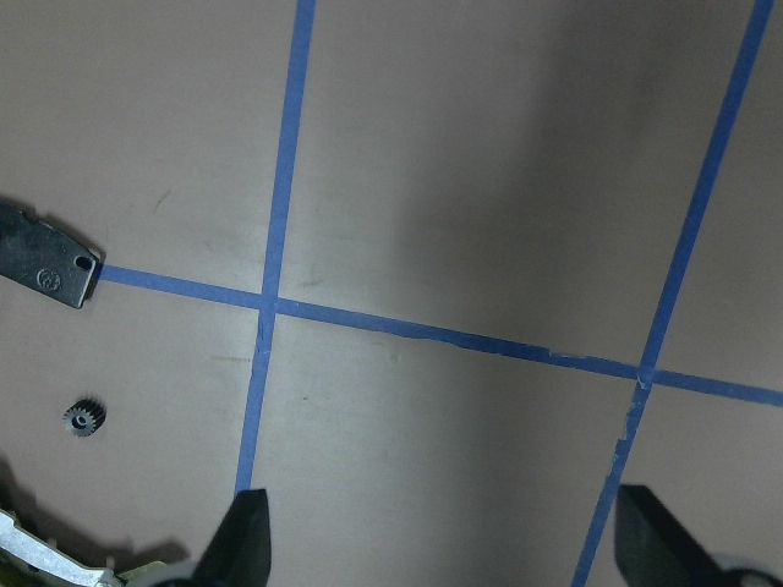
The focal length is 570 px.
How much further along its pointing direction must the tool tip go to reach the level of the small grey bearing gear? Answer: The small grey bearing gear is 19.6 centimeters ahead.
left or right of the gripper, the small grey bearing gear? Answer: That's left.
